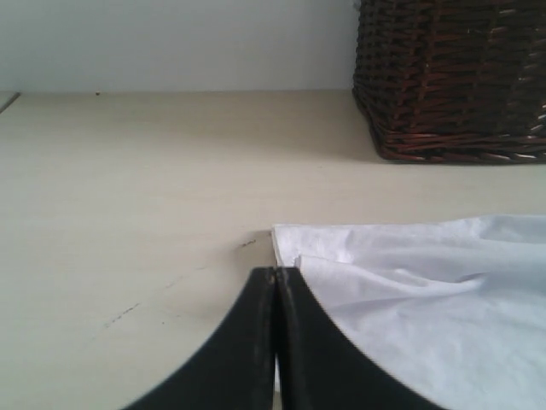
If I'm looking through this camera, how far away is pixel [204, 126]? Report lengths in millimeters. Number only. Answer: 586
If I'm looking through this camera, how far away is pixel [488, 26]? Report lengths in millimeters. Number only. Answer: 396
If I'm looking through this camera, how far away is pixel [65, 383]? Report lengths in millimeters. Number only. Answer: 280
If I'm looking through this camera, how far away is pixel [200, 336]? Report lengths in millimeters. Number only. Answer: 308
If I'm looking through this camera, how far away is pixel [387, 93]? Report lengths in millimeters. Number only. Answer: 491
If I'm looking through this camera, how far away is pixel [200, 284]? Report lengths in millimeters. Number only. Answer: 349
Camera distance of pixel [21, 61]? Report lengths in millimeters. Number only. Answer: 649
